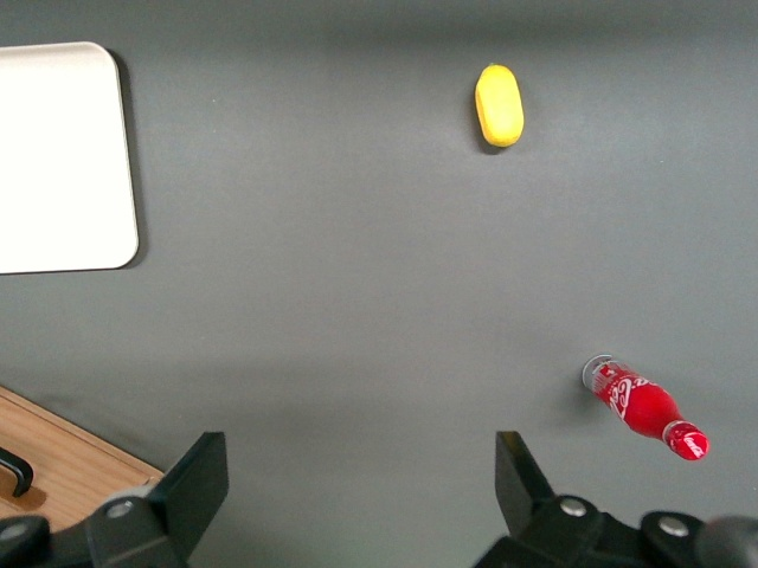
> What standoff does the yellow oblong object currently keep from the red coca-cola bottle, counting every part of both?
Around 10.6 inches.
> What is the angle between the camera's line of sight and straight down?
Around 8°.
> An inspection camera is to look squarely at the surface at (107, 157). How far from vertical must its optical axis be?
Around 0°.
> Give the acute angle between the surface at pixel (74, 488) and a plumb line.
Around 28°.
